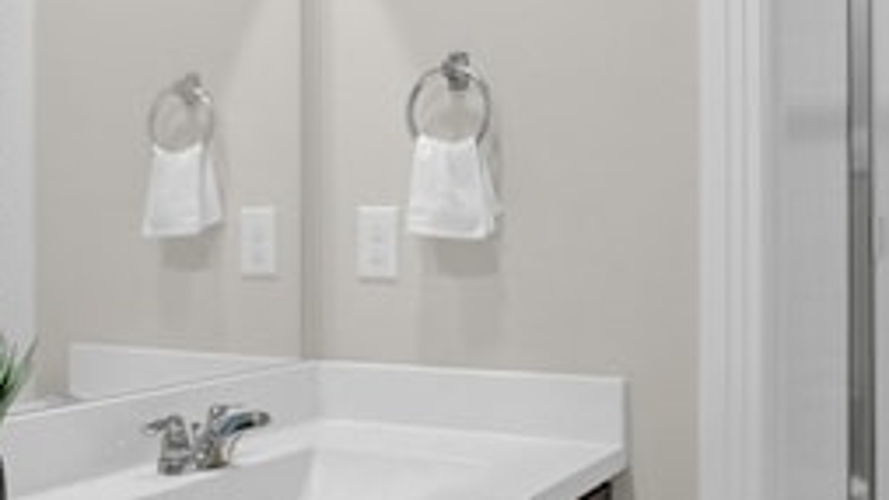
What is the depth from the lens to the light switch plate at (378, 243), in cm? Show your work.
Opposite edges: (378, 204), (378, 282)
Actual size across the view: about 13.8 cm
Apparent size = 282 - 204 = 78 px
Focal length: about 1300 px
Distance = focal length * actual size / apparent size = 1300 * 13.8 / 78 = 230.0 cm
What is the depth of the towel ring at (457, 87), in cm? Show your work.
Opposite edges: (404, 103), (495, 104)
Actual size across the view: about 15.5 cm
Apparent size = sqrt((495 - 404)^2 + (104 - 103)^2) = 91 px
Distance = focal length * actual size / apparent size = 1300 * 15.5 / 91 = 221.4 cm
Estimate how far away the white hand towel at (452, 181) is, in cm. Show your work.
Opposite edges: (452, 138), (452, 241)
Actual size across the view: about 17.2 cm
Apparent size = 241 - 138 = 103 px
Distance = focal length * actual size / apparent size = 1300 * 17.2 / 103 = 217.1 cm
